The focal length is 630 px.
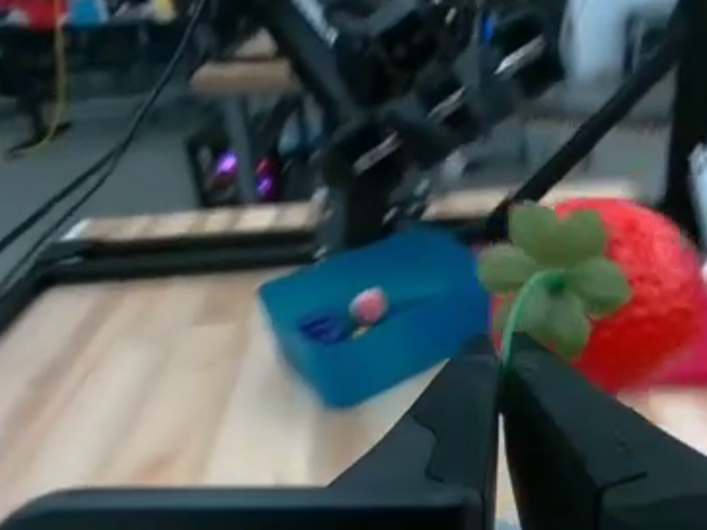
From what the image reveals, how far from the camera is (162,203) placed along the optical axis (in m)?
3.16

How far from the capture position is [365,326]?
0.58 metres

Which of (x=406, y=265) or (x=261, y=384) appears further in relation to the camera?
(x=406, y=265)

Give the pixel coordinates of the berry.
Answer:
[645,293]

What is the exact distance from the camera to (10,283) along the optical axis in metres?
0.72

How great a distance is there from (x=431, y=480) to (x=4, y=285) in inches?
29.52

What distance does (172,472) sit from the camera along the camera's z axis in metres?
0.47

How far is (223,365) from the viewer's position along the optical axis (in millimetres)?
579

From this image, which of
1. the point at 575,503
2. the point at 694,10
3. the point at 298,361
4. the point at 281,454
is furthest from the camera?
the point at 694,10

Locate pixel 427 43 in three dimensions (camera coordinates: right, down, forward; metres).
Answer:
(0.057, -0.170, 0.477)

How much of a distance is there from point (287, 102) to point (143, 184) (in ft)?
3.11

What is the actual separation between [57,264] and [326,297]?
359mm

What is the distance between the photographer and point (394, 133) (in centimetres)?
48.8

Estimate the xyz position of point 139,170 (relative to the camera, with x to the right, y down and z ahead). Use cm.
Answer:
(-115.4, -51.9, 361.0)

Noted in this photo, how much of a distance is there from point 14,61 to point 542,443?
467.5 centimetres

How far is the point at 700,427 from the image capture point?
43.4 centimetres

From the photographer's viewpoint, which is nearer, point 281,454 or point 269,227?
point 281,454

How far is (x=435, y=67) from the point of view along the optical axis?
0.48 metres
